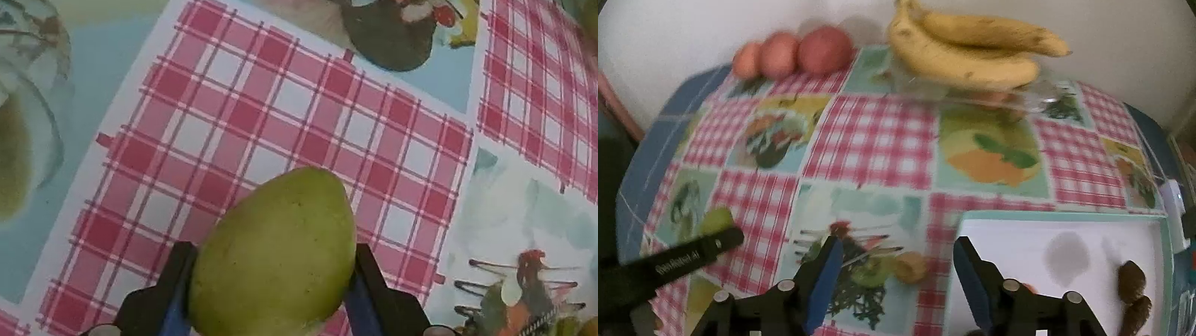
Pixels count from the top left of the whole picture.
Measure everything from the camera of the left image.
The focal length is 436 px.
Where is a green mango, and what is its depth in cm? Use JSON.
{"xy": [273, 264], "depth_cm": 9.3}
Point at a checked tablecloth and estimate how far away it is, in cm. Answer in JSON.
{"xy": [245, 95], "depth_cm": 14.5}
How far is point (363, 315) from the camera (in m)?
0.09
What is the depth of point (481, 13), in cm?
18.7
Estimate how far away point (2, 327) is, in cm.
10.5
